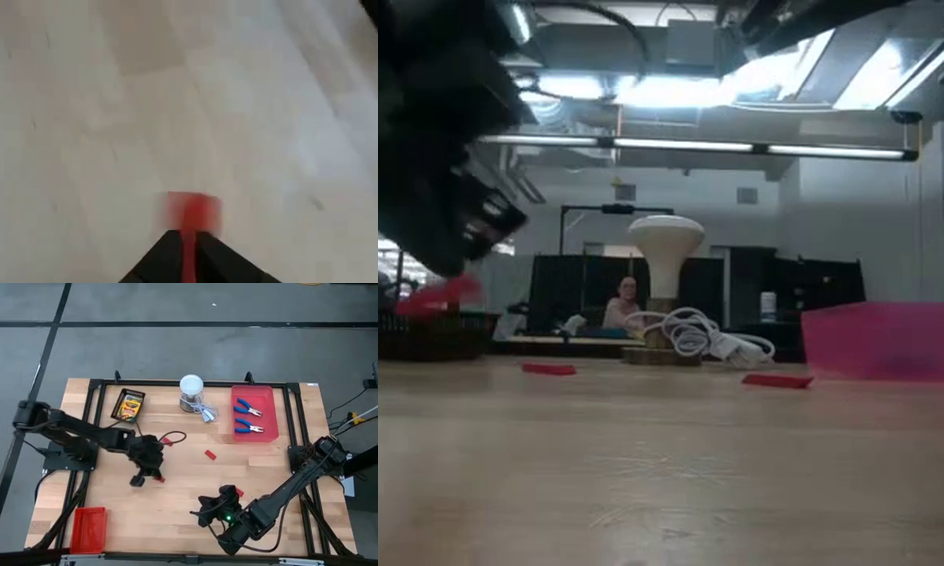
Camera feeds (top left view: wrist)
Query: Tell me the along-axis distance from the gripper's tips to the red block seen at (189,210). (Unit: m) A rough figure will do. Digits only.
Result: 0.07
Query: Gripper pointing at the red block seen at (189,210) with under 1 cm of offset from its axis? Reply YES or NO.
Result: NO
